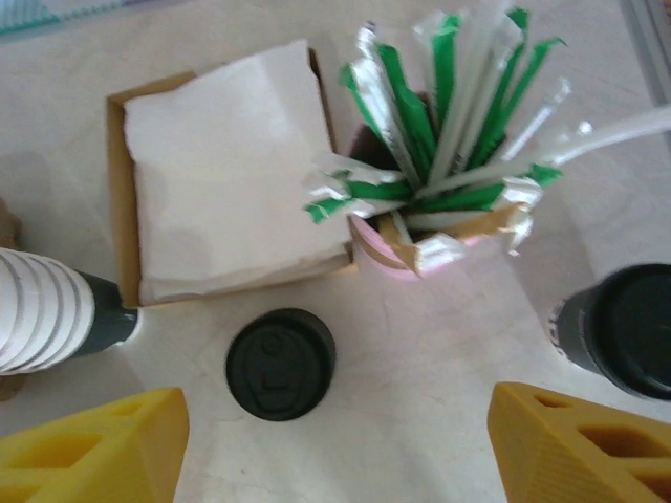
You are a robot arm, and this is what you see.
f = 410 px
For alignment with the coffee at 621,327, is a left correction of the hand required? Return a boolean.
False
What forward advance puts the fingertips level with the coffee at 621,327? Measure in mm. A rough figure will do.
141 millimetres
